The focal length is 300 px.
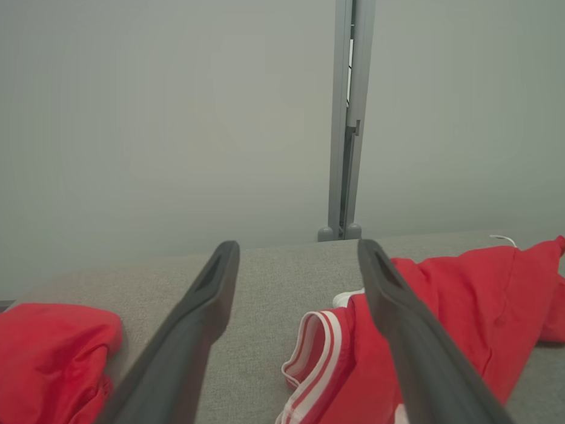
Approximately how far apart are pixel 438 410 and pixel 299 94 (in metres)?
0.641

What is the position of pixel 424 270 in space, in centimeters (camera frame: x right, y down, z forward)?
(13.8, 5.7, 27.7)

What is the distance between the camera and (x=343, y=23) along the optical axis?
0.579 m

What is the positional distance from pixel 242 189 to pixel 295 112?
0.690ft

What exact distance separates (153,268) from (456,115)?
0.693 meters

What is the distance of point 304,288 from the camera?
36.4cm

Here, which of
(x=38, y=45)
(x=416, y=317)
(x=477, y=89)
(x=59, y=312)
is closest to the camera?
(x=416, y=317)

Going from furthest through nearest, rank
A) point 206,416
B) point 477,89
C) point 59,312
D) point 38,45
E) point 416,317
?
point 477,89 > point 38,45 > point 59,312 > point 206,416 > point 416,317

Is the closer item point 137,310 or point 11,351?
point 11,351

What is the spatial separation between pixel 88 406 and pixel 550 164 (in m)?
1.000

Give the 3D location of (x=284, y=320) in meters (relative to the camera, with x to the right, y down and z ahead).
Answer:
(0.003, 0.117, 0.314)

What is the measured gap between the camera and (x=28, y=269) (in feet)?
2.565

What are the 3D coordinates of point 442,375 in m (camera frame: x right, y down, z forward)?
(0.033, 0.034, 0.057)

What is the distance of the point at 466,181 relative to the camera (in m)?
0.727

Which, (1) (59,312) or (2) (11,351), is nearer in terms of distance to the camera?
(2) (11,351)

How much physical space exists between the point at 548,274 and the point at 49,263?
99.3 centimetres

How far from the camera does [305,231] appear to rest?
768 millimetres

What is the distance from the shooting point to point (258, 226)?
754 mm

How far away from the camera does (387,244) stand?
0.461 meters

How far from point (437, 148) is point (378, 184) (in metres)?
0.161

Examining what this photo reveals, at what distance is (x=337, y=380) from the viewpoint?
0.192 meters

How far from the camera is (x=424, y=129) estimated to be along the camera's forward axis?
67.1 cm

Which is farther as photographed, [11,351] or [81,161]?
[81,161]
